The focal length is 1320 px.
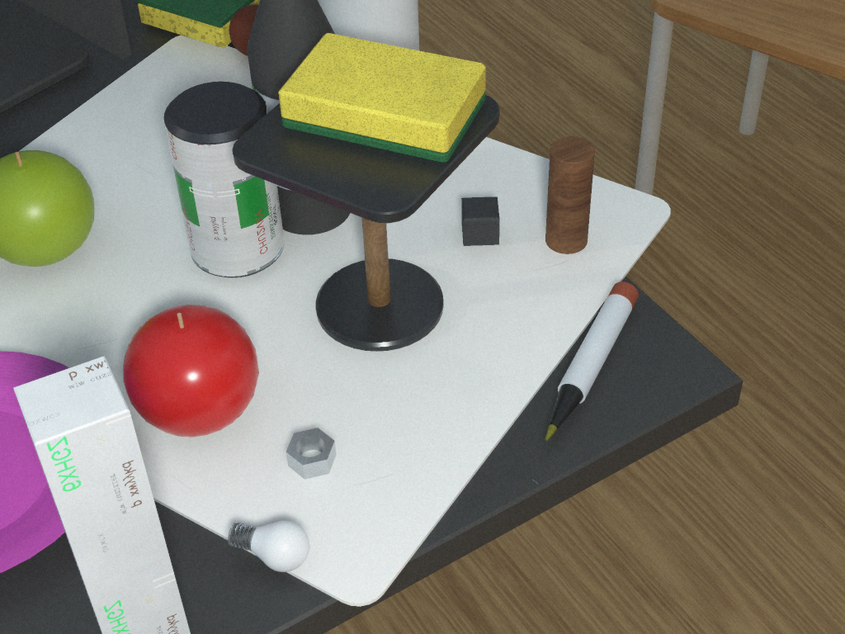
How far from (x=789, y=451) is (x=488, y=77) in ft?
3.28

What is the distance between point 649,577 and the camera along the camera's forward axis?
1.68 metres

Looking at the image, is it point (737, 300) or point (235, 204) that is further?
point (737, 300)

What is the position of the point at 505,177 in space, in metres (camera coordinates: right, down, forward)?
(0.062, -0.104, 0.980)

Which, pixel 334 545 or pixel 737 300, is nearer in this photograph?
pixel 334 545

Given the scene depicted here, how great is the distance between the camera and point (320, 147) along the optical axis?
0.77 meters

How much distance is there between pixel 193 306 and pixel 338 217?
18.2 centimetres

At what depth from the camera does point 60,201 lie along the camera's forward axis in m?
0.88

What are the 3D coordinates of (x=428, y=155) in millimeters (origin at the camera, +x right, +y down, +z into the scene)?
(4, -92, 752)

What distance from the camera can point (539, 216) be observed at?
3.106 ft

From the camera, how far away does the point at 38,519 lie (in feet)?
2.46

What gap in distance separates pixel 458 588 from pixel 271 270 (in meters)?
0.87

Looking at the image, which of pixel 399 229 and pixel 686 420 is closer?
pixel 686 420

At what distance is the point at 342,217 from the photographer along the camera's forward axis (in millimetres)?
943

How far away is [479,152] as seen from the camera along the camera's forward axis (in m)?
1.00

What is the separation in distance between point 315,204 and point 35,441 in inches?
15.52

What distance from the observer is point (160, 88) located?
1.07m
